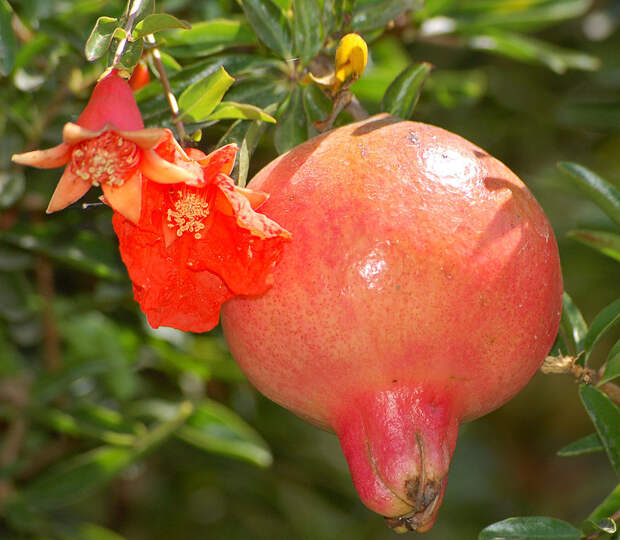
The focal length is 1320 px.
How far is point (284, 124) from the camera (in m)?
0.358
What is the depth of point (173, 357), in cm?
49.0
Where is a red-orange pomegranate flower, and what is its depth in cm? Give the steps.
Location: (197, 243)
Opposite edges: (171, 325), (229, 145)
Apparent size = sqrt((229 - 171)^2 + (325 - 145)^2) = 189 px
Actual size: about 4.5 cm
Distance = focal length * actual size / apparent size = 1320 * 4.5 / 189 = 31.4 cm
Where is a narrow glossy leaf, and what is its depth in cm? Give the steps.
Location: (533, 51)
Opposite edges: (469, 38), (599, 65)
Apparent size = sqrt((599 - 469)^2 + (65 - 38)^2) = 133 px
Actual size: about 4.7 cm
Distance = focal length * actual size / apparent size = 1320 * 4.7 / 133 = 46.6 cm
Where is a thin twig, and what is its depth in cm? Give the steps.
Location: (167, 88)
Opposite edges: (149, 34), (184, 141)
Apparent size = sqrt((184 - 149)^2 + (141 - 34)^2) = 113 px
Actual size: about 2.8 cm
Distance = focal length * actual size / apparent size = 1320 * 2.8 / 113 = 32.7 cm
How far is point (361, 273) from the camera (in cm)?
29.7
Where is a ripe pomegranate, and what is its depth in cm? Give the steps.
Location: (399, 299)
Opposite edges: (390, 524), (408, 122)
Apparent size = sqrt((408 - 390)^2 + (524 - 122)^2) = 402 px
Actual size: about 9.3 cm
Distance = focal length * actual size / apparent size = 1320 * 9.3 / 402 = 30.5 cm
